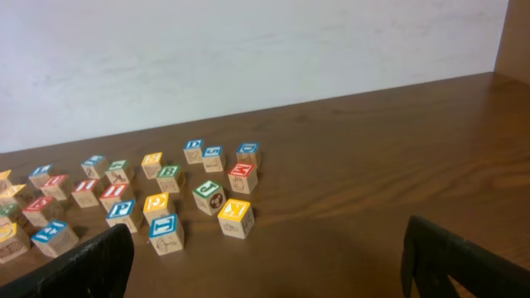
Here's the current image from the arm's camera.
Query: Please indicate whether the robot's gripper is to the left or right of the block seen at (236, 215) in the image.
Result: Right.
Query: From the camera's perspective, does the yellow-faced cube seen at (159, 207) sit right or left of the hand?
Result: Left.
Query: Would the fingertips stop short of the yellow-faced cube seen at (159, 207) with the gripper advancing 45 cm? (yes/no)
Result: No.
